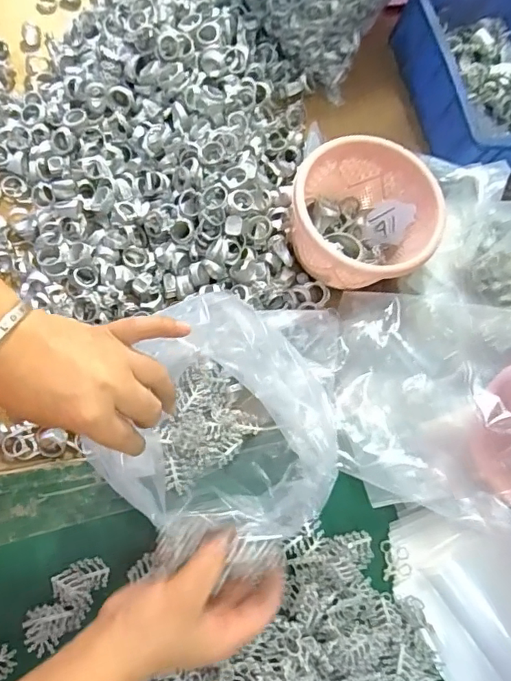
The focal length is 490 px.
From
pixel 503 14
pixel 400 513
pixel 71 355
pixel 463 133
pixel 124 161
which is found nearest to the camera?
pixel 71 355

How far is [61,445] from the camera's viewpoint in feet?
1.394

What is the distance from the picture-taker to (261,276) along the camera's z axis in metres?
0.522

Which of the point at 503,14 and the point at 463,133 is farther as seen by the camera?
the point at 503,14

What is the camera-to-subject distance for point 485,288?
1.837 feet

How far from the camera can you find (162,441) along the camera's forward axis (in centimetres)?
41.8

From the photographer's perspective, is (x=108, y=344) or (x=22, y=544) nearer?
(x=108, y=344)

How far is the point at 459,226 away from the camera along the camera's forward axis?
0.571 m

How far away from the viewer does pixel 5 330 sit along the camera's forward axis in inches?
10.45

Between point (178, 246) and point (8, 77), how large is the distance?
0.943 feet

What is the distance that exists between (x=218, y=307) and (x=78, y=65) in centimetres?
38.8

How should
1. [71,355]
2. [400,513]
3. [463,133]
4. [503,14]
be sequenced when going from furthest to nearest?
1. [503,14]
2. [463,133]
3. [400,513]
4. [71,355]

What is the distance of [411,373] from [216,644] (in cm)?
30.6

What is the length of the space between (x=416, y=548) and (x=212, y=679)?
0.737 feet

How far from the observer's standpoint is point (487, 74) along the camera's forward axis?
28.60 inches

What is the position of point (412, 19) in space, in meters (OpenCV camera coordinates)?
(0.175, -0.373, 0.691)

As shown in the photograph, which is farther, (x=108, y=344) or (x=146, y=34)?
(x=146, y=34)

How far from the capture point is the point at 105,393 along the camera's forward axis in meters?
0.281

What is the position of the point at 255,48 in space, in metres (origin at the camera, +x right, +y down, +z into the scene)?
(-0.010, -0.332, 0.637)

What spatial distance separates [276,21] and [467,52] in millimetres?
255

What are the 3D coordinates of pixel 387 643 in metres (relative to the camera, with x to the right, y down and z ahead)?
(0.111, 0.263, 0.413)

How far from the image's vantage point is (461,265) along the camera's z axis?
22.31 inches
